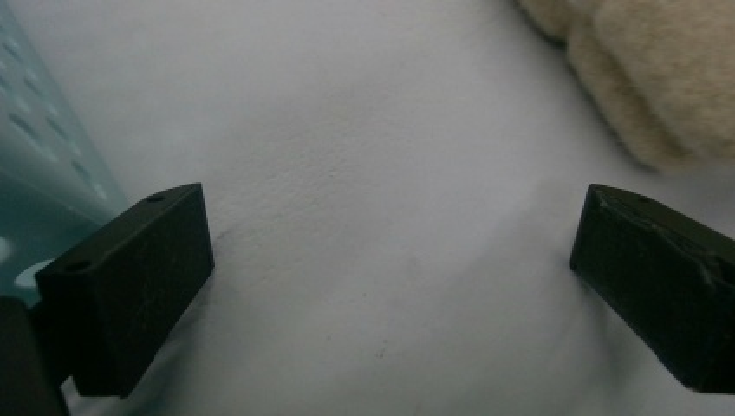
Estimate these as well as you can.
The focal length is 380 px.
distance camera to the point at column 169, row 276: 69 mm
Euclidean distance the point at column 650, row 71 to the point at column 196, row 146: 125 mm
the point at column 650, row 71 distance from viewpoint: 94 mm
the point at column 359, row 245 z distance from camera: 99 mm
range to the point at column 687, row 214: 103 mm
